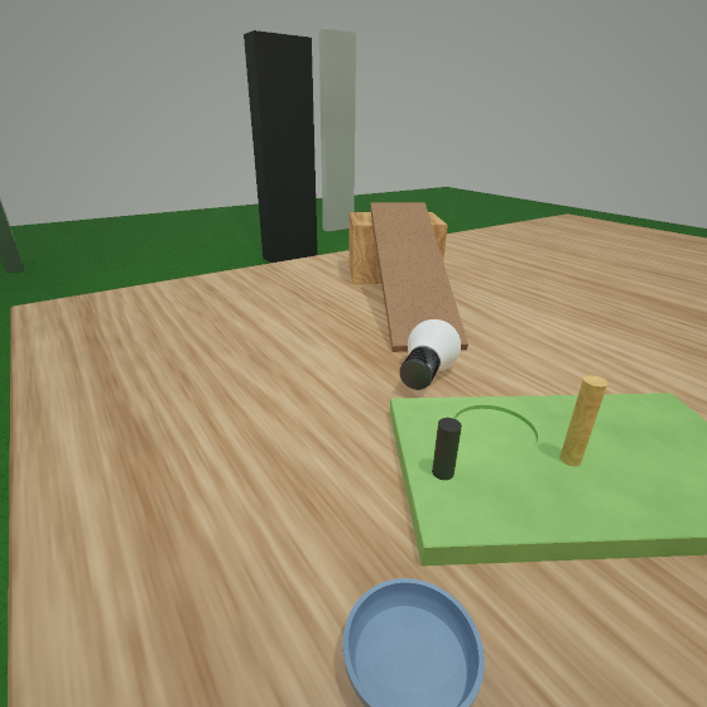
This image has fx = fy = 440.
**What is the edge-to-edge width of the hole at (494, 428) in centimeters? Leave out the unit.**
5.3

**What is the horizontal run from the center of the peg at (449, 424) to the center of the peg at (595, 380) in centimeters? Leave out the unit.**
7.8

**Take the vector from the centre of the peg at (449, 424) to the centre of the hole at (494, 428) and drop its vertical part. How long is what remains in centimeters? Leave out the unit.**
5.8

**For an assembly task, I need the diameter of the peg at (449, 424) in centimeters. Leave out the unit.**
1.2

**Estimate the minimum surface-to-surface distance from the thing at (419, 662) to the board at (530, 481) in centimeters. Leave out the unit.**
1.9

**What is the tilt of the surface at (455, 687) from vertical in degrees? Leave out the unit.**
90

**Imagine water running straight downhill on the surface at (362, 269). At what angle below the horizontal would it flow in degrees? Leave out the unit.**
90

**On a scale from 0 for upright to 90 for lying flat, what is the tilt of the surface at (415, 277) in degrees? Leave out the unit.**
68

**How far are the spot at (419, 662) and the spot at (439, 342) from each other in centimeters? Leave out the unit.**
22.0

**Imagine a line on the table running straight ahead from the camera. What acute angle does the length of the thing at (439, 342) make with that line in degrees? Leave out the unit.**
24

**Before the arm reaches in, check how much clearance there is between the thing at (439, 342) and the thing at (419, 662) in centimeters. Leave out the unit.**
15.7

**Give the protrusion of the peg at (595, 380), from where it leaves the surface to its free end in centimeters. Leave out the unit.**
5.4

